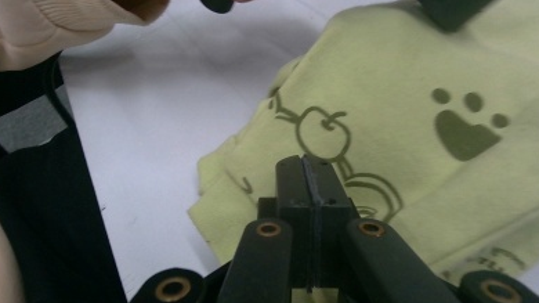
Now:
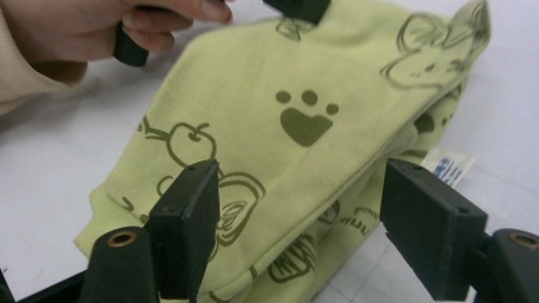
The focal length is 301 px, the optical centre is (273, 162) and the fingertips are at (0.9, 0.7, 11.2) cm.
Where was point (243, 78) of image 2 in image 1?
[395, 68]
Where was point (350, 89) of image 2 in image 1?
[530, 99]
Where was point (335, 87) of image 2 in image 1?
[506, 95]
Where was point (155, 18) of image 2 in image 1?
out of view
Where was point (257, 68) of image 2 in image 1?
[413, 59]
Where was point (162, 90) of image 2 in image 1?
[300, 66]
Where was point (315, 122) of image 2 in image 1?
[476, 133]
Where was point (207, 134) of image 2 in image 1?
[343, 125]
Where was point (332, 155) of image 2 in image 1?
[507, 175]
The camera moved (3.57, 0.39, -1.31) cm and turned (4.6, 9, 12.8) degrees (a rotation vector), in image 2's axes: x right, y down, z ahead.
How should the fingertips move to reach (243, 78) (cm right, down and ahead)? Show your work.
Same point in image 1: (395, 68)
Lens distortion: small
With the camera's turn undone = (395, 68) rotated by (-4.6, -9, -12.8) degrees = (322, 79)
Shift in x = 322 − 243 = 79 px
Pixels from centre = 322 − 273 = 49 px
Depth = (focal length × move right − pixels from centre × move ahead) ÷ shift = (301 × 3.57 − 49 × (-1.31)) ÷ 79 = (1074.57 − (-64.19)) ÷ 79 = 1138.76 ÷ 79 = 14.4 cm
Right of the camera = (x − centre x) × depth ÷ focal length = (243 − 273) × 14.4 ÷ 301 = -1.4 cm
Down from the camera = (y − centre y) × depth ÷ focal length = (78 − 162) × 14.4 ÷ 301 = -4.0 cm
From the fingertips = (right, down, depth) − fingertips = (-1.4, -4.0, 14.4) − (0.9, 0.7, 11.2) = (-2.3, -4.7, 3.2) cm
Would the fingertips close on that exact spot? no
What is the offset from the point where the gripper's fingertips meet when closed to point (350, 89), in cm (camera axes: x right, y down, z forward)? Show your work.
Same point in image 1: (530, 99)
Lens distortion: small
With the camera's turn undone = (530, 99) rotated by (-4.6, -9, -12.8) degrees = (439, 85)
Shift in x = 439 − 350 = 89 px
Pixels from centre = 439 − 273 = 166 px
Depth = (focal length × move right − pixels from centre × move ahead) ÷ shift = (301 × 3.57 − 166 × (-1.31)) ÷ 89 = (1074.57 − (-217.46)) ÷ 89 = 1292.03 ÷ 89 = 14.5 cm
Right of the camera = (x − centre x) × depth ÷ focal length = (350 − 273) × 14.5 ÷ 301 = 3.7 cm
Down from the camera = (y − centre y) × depth ÷ focal length = (89 − 162) × 14.5 ÷ 301 = -3.5 cm
From the fingertips = (right, down, depth) − fingertips = (3.7, -3.5, 14.5) − (0.9, 0.7, 11.2) = (2.8, -4.2, 3.3) cm
Would the fingertips close on that exact spot? no
